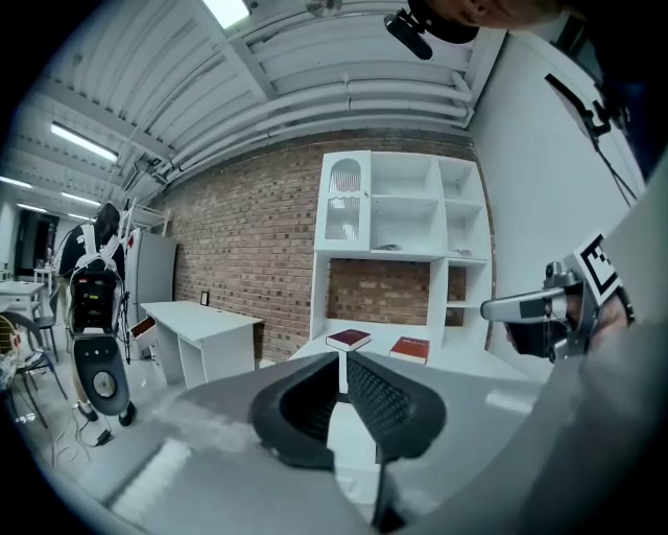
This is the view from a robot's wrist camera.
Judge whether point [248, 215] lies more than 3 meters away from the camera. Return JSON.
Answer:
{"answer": false}
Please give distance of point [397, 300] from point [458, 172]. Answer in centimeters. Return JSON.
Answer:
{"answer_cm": 96.2}
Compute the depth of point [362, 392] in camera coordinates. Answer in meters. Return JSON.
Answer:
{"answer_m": 0.085}
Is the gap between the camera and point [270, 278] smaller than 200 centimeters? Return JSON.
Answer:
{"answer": true}
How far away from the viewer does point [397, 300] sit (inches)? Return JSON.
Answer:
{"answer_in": 40.1}
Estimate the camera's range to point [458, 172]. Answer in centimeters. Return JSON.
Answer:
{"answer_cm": 78.4}
